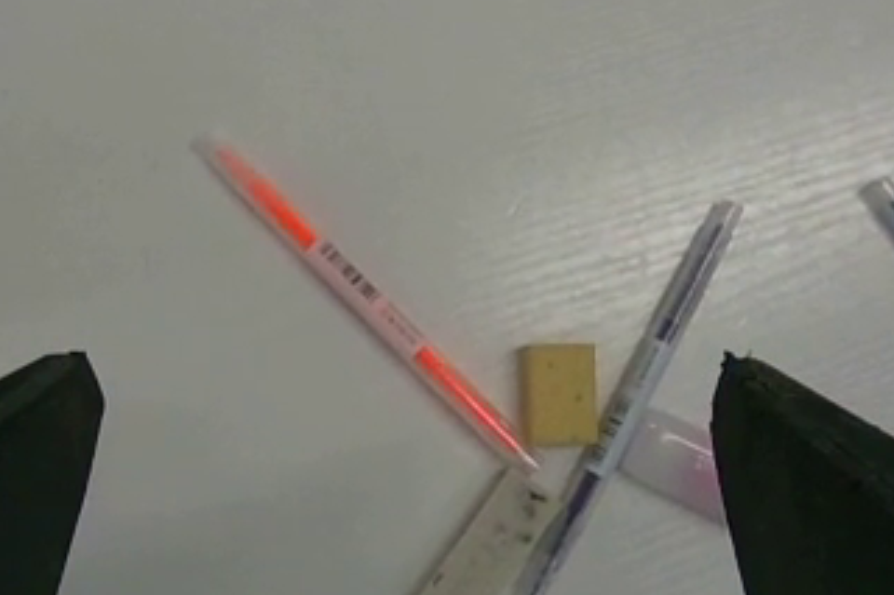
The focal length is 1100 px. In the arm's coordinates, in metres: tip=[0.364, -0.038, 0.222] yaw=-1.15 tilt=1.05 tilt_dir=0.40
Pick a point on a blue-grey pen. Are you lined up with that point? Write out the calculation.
Blue-grey pen: pixel (621, 420)
Spot straight below the gripper: (398, 419)
Gap right in the picture ≈ 0.073 m
Gap up in the picture ≈ -0.002 m
Picture right, in the arm's axes = (cos(yaw), sin(yaw)) = (cos(-1.15), sin(-1.15)) = (0.408, -0.913)
Picture up, in the arm's axes = (-sin(yaw), cos(yaw)) = (0.913, 0.408)
Move = gap right × picture right + gap up × picture up = 0.073 × (0.408, -0.913) + (-0.002) × (0.913, 0.408) = (0.028, -0.067) m
Goal = tip + move = (0.364, -0.038) + (0.028, -0.067) = (0.392, -0.105) m
Distance to move = √(0.028² + (-0.067)²) = 0.073 m
Lined up (within 0.02 m)? 0.073 ≥ 0.02, so no
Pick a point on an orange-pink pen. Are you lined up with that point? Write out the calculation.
Orange-pink pen: pixel (261, 196)
Spot straight below the gripper: (398, 419)
Gap right in the picture ≈ -0.044 m
Gap up in the picture ≈ 0.072 m
Picture right, in the arm's axes = (cos(yaw), sin(yaw)) = (cos(-1.15), sin(-1.15)) = (0.408, -0.913)
Picture up, in the arm's axes = (-sin(yaw), cos(yaw)) = (0.913, 0.408)
Move = gap right × picture right + gap up × picture up = -0.044 × (0.408, -0.913) + 0.072 × (0.913, 0.408) = (0.048, 0.070) m
Goal = tip + move = (0.364, -0.038) + (0.048, 0.070) = (0.412, 0.032) m
Distance to move = √(0.048² + 0.070²) = 0.085 m
Lined up (within 0.02 m)? 0.085 ≥ 0.02, so no
